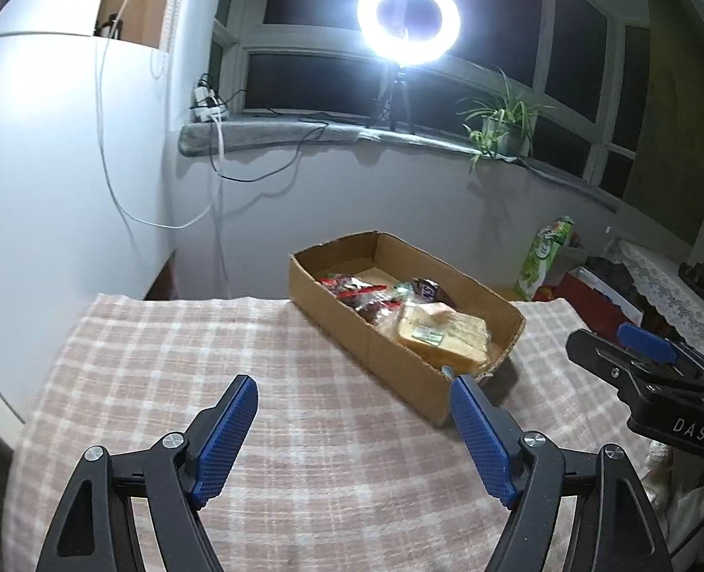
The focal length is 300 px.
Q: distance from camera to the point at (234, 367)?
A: 28.5cm
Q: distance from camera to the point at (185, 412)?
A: 23.0cm
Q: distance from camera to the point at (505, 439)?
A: 7.2cm
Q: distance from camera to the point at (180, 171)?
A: 61.1cm
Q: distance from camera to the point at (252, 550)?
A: 14.2cm
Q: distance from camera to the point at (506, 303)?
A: 33.9cm
